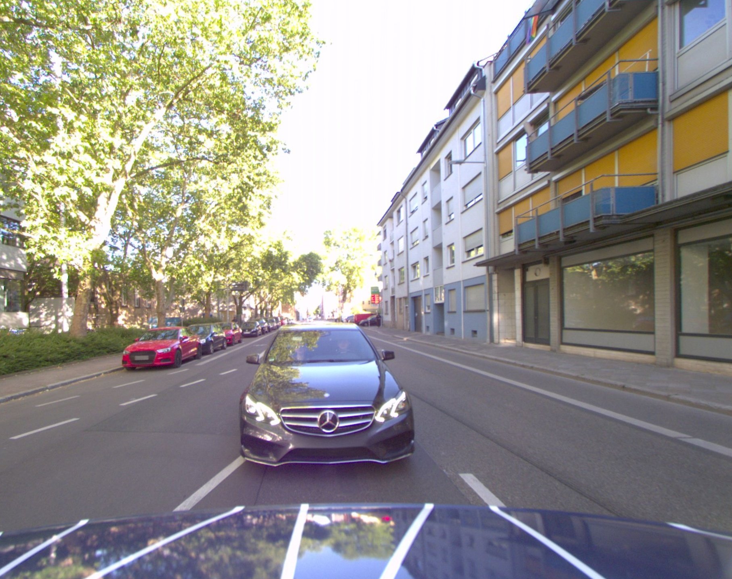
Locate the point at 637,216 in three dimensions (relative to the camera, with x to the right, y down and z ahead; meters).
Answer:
(6.47, -1.71, 10.48)

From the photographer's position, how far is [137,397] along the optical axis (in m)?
7.44

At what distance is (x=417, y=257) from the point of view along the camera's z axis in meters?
31.2

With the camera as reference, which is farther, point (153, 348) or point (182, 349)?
point (182, 349)

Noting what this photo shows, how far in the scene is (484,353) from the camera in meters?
15.6

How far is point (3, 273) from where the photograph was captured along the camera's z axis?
72.7 feet

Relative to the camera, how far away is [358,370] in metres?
5.59

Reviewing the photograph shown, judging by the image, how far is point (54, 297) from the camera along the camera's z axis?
3210cm

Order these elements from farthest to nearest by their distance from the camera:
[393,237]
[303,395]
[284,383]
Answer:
[393,237], [284,383], [303,395]

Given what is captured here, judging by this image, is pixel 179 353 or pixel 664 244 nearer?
pixel 664 244

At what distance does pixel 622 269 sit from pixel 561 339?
3021 millimetres

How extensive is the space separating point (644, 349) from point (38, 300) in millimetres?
44972

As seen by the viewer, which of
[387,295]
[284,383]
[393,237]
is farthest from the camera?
[387,295]

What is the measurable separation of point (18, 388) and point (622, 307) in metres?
18.9

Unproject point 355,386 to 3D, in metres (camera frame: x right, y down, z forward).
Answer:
(-0.15, 1.10, 4.13)

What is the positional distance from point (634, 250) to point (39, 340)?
1948 cm

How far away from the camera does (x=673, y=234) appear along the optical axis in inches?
406

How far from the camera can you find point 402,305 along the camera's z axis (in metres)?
36.6

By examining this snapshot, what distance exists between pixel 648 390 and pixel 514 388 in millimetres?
2381

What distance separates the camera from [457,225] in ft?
75.8

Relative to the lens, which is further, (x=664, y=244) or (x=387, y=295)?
(x=387, y=295)

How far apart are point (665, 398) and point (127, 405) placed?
10501mm

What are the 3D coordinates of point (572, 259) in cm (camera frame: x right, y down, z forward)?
(666, -92, 1375)
